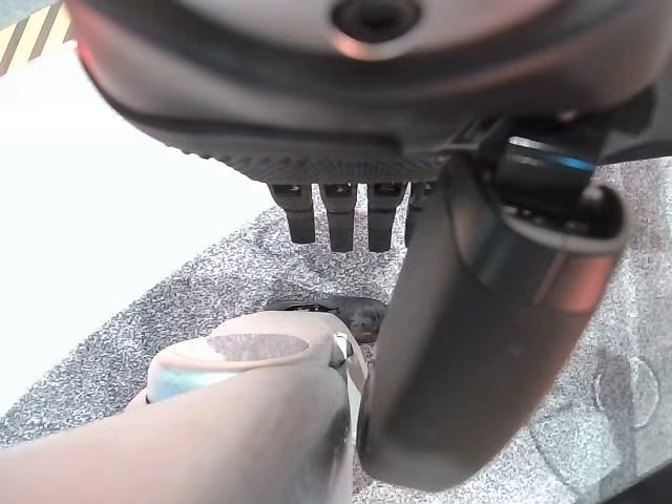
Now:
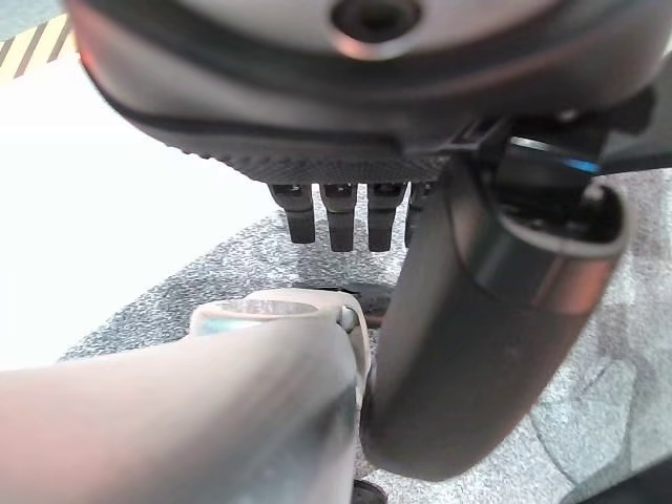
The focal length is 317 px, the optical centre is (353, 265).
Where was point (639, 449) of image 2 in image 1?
[645, 454]
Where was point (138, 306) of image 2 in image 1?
[101, 334]
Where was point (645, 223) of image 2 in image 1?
[643, 213]
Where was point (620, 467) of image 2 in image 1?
[625, 474]
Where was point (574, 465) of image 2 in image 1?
[577, 475]
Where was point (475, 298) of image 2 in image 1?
on the gripper
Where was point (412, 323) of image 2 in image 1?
on the gripper
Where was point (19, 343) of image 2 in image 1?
out of view
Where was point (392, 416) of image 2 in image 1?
on the gripper
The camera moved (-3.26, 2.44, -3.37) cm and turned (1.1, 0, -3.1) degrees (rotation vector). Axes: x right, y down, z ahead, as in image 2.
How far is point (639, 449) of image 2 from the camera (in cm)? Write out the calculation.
Match in image 1: (645, 454)
Lens distortion: small
Corrected for the turn = (645, 454) rotated by (-1.1, 0, 3.1) degrees = (638, 478)
Shift in y = 478 − 449 = 29 px
Pixels from centre = 478 − 265 = 213 px
Depth = (focal length × move down − pixels from centre × move ahead) ÷ shift = (317 × 2.44 − 213 × (-3.37)) ÷ 29 = (773.48 − (-717.81)) ÷ 29 = 1491.29 ÷ 29 = 51.4 cm
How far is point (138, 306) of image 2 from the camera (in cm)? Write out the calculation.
Match in image 1: (101, 334)
Lens distortion: small
Corrected for the turn = (101, 334) rotated by (-1.1, 0, 3.1) degrees = (96, 327)
Shift in x = 96 − 138 = -42 px
Pixels from centre = 96 − 353 = -257 px
Depth = (focal length × move right − pixels from centre × move ahead) ÷ shift = (317 × (-3.26) − (-257) × (-3.37)) ÷ (-42) = (-1033.42 − 866.09) ÷ (-42) = -1899.51 ÷ (-42) = 45.2 cm
